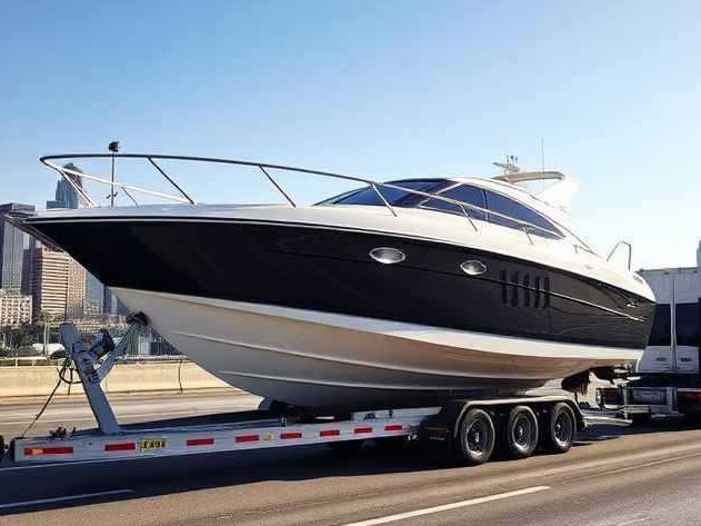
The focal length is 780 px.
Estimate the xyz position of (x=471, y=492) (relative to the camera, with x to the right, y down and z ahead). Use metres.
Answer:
(1.19, 2.24, 7.65)

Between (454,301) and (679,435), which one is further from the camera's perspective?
(679,435)

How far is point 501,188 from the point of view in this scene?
1065cm

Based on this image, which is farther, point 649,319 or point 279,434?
point 649,319

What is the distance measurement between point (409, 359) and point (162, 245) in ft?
10.2

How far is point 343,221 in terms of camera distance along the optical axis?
26.8 ft

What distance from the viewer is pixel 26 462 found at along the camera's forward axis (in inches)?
271

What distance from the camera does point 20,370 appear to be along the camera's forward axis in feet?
67.4

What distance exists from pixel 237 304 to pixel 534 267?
13.4 feet

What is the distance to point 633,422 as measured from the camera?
49.3 feet

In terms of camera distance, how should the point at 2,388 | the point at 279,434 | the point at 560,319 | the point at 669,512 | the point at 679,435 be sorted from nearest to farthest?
1. the point at 669,512
2. the point at 279,434
3. the point at 560,319
4. the point at 679,435
5. the point at 2,388

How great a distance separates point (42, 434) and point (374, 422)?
19.7 ft

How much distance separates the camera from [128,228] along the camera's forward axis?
7.47 metres

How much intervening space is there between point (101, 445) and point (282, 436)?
1.84m

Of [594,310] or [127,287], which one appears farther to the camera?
[594,310]

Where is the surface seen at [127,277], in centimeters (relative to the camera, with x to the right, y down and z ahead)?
(-220, 14, 782)

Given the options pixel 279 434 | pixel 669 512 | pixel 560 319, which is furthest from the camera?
pixel 560 319

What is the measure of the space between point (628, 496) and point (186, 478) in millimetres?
4593

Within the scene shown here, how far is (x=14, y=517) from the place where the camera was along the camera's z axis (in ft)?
21.5

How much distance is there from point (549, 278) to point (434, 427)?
2.61 meters

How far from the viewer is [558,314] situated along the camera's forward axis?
10.5m

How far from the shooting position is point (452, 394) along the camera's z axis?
10.2m

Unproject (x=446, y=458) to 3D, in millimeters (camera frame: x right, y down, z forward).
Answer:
(1150, 2352, 9407)
